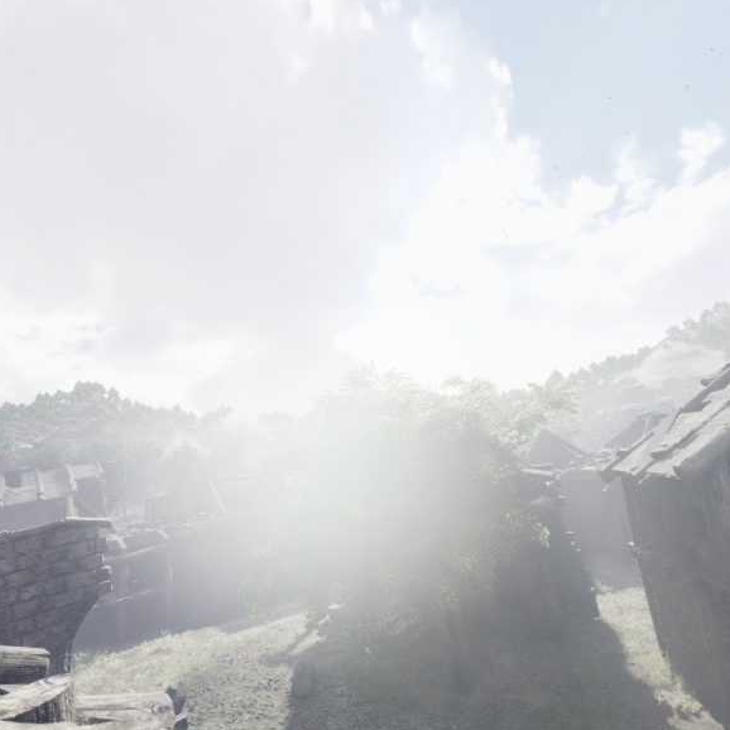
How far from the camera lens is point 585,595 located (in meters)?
18.0

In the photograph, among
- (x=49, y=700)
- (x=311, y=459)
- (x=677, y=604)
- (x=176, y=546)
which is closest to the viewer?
(x=49, y=700)

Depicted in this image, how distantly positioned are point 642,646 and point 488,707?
23.7ft

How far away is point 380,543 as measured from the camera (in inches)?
494

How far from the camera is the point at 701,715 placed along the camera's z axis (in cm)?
1035

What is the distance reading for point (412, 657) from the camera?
15781mm

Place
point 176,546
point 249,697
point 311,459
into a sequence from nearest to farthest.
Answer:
1. point 249,697
2. point 176,546
3. point 311,459

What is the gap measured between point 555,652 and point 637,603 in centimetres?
734

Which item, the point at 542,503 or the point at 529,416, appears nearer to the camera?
the point at 529,416

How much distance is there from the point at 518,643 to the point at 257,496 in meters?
26.8

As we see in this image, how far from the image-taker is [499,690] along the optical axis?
12.8 m

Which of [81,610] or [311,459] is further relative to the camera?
[311,459]

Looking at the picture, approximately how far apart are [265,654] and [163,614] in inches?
384

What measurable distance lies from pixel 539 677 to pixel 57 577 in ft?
51.5

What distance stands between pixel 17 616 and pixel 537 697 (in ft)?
50.5

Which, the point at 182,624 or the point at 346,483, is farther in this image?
the point at 182,624

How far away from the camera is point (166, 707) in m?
3.64

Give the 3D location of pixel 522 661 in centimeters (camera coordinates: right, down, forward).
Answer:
(592, 1119, 1449)

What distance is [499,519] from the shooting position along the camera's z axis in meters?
12.3

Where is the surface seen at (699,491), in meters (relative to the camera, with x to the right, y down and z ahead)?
(8.95, 3.45, 10.36)

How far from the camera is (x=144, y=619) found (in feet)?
81.2

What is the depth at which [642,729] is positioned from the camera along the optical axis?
33.4 feet

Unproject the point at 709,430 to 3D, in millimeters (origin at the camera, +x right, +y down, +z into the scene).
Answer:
(9819, 1914, 11096)
